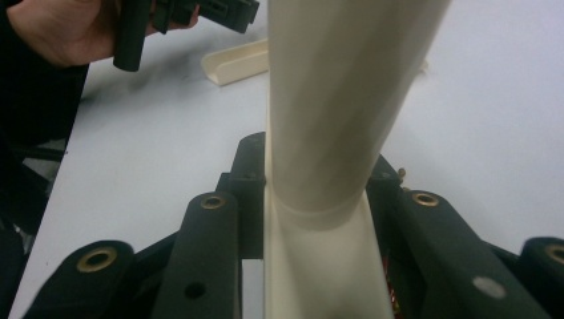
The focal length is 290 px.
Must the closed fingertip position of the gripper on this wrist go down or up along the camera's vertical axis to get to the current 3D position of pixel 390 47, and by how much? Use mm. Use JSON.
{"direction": "up", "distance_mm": 24}

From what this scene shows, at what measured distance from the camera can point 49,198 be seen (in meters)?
0.24

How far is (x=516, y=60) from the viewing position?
0.22 metres

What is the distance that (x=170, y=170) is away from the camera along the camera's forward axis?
229mm

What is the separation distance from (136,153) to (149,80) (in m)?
0.12

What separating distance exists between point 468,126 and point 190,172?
20.0 cm

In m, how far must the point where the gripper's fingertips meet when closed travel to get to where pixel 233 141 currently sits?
0.13

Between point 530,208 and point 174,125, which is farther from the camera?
point 174,125

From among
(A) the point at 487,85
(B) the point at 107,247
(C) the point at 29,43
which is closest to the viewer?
(B) the point at 107,247

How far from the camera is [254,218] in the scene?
0.269ft

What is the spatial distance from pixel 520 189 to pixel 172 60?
13.94 inches

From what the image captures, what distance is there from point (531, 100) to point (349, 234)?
20.0 cm

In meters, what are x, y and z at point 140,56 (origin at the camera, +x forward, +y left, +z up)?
(0.294, 0.144, 0.105)

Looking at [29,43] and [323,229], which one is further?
[29,43]

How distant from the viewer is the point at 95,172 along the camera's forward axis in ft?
0.82

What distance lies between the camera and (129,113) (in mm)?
295

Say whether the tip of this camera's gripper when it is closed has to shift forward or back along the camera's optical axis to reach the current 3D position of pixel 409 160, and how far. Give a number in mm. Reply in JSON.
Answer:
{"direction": "forward", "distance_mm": 73}

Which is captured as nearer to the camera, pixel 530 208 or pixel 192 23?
pixel 530 208

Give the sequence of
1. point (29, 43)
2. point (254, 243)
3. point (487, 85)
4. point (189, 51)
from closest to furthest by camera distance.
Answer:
point (254, 243) < point (487, 85) < point (29, 43) < point (189, 51)

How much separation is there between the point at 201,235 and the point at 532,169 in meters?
0.19

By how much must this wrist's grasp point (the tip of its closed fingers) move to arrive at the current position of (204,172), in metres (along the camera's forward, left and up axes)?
(0.107, 0.068, -0.003)

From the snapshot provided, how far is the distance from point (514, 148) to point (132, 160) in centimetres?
28.0

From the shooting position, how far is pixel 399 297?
7.4 centimetres

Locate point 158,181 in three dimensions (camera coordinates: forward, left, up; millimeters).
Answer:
(225, 95, -17)

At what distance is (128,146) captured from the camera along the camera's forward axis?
261mm

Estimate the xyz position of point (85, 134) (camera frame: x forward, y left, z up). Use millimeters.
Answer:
(289, 197, 25)

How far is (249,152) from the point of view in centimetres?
9.8
